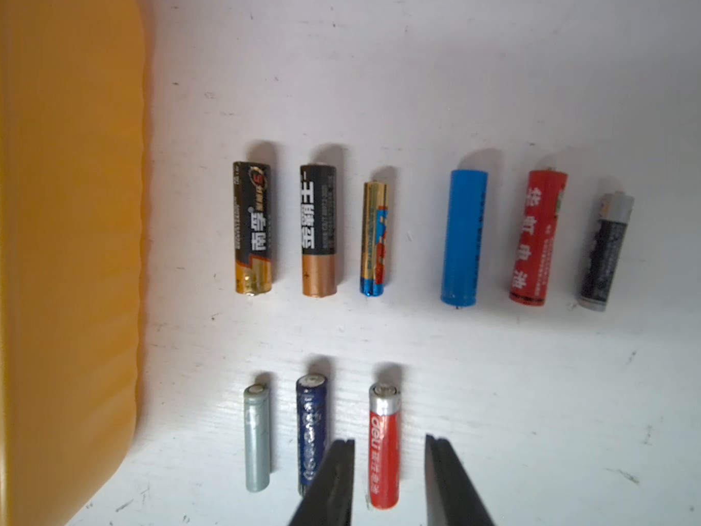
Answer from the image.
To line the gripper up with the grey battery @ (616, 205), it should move 85 millimetres to the right and 48 millimetres up.
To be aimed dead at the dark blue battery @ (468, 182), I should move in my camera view up.
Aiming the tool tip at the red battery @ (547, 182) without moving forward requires 58 millimetres to the right and 56 millimetres up.
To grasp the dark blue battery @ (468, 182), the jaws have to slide right.
